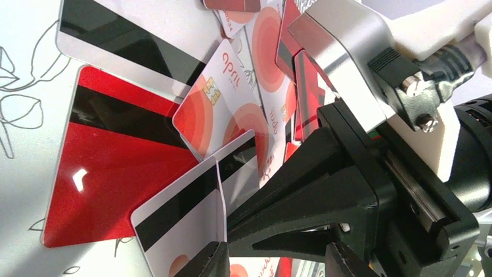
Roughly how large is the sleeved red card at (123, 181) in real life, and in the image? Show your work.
True size ≈ 5.4 cm
Edge pixels: (111, 238), (145, 89)
Size in pixels = √((145 - 111)² + (238 - 89)²) = 153 px
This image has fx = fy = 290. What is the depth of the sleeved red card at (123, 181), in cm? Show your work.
Distance = focal length · true size / size in pixels = 290 · 5.4 / 153 = 10.2 cm
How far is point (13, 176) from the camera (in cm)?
7.1
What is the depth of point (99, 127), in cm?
9.0
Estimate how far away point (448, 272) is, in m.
0.12
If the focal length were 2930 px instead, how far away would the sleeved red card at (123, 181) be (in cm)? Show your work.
Distance = focal length · true size / size in pixels = 2930 · 5.4 / 153 = 103.4 cm
